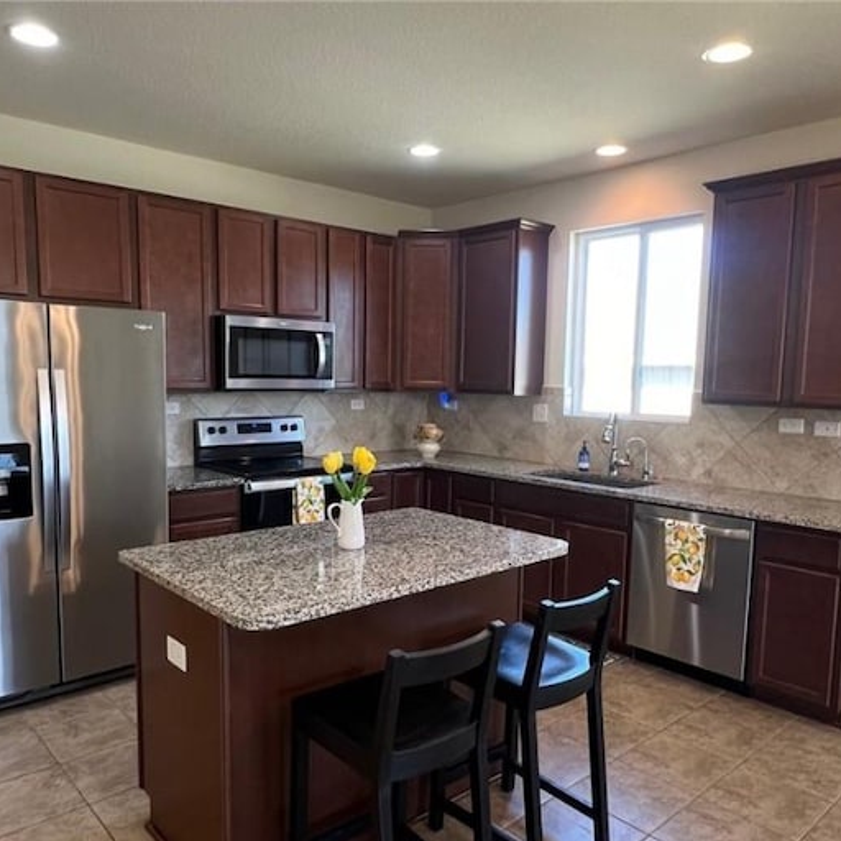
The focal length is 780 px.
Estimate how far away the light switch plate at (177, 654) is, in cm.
221.5
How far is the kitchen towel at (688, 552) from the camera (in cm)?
370.3
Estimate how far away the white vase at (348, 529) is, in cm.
245.1
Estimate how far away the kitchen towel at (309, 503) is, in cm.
430.5
